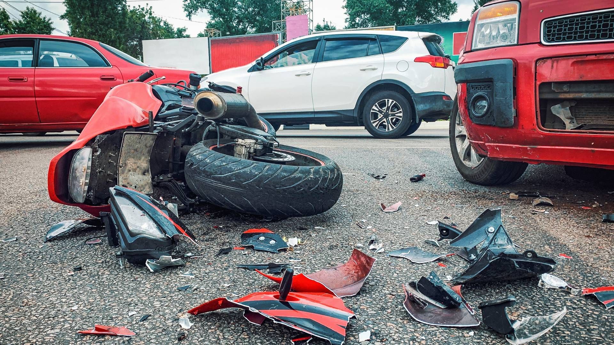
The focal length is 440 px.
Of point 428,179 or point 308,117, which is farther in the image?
point 308,117

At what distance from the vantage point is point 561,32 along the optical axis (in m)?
2.58

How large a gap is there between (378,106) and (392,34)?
1.25 meters

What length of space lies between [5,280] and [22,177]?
2.83 metres

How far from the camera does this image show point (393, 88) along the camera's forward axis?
741 cm

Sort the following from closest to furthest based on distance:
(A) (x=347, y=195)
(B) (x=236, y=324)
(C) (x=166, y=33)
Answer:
(B) (x=236, y=324)
(A) (x=347, y=195)
(C) (x=166, y=33)

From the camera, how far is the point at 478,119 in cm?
300

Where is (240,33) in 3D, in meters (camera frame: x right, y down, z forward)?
(-8.27, -17.48, 55.47)

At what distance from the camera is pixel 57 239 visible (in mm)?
2344

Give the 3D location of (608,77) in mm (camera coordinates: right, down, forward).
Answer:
(1607, -507, 2361)

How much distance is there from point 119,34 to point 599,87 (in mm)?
39668

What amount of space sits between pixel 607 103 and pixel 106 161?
2.82 meters

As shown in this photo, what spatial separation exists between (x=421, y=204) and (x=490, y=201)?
0.51 m

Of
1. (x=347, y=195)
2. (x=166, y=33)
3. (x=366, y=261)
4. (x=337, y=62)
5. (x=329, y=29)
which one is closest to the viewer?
(x=366, y=261)

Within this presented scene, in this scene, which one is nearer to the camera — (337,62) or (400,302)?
(400,302)

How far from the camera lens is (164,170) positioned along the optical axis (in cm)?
290

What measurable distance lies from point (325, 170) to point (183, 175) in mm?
1024

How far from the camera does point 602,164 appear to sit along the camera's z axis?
249cm

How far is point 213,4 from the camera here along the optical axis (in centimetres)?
5638

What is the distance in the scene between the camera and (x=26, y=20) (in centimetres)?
3950

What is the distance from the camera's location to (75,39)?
6539mm

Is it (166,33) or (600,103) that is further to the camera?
(166,33)

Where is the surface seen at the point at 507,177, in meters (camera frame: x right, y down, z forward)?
(1.60, 0.04, 3.54)
